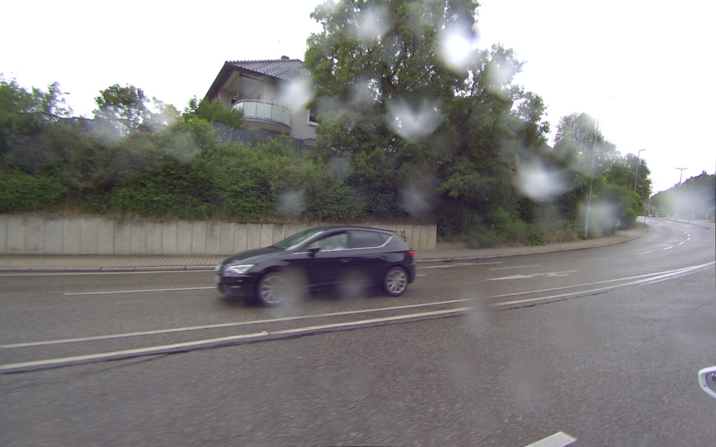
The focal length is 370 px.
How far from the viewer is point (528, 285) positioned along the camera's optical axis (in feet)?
30.7

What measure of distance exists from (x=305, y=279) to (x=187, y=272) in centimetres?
635

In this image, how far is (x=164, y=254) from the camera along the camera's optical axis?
13.4 m

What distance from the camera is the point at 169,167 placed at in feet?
43.0

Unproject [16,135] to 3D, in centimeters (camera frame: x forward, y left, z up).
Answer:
(1196, 1120, 283)

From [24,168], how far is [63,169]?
1.13 meters

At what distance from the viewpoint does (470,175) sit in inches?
667

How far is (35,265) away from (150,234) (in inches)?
128

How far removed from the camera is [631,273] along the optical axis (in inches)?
452

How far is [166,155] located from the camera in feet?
42.5

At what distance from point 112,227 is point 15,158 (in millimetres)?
3592

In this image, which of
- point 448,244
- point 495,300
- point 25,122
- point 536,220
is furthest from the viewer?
point 536,220

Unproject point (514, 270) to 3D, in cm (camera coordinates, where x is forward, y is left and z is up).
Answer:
(1222, -512, -141)

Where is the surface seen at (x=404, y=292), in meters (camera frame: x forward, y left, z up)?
(8.17, -0.98, -1.43)

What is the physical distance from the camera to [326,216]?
16.0 m

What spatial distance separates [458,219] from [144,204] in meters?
14.7

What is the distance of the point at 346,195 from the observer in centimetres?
1655

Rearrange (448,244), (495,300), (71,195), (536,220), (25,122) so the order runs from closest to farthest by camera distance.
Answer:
1. (495,300)
2. (25,122)
3. (71,195)
4. (448,244)
5. (536,220)

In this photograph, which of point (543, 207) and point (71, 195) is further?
point (543, 207)

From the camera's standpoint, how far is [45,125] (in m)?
12.2

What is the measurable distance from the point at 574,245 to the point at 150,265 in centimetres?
2292

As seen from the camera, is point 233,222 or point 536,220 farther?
point 536,220
